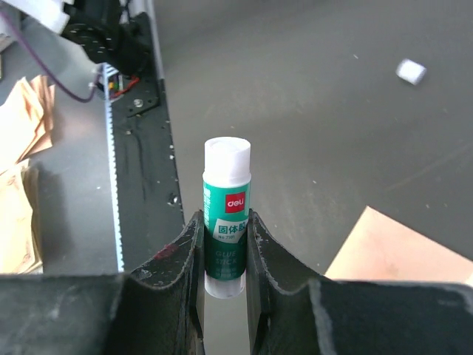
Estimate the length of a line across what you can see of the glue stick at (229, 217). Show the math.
Physical size ≈ 1.8 cm
Edges: (204, 217), (247, 217)
Size in the image = 247 - 204 = 43 px
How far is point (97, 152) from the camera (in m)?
0.511
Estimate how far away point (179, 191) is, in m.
0.433
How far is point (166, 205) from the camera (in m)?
0.434
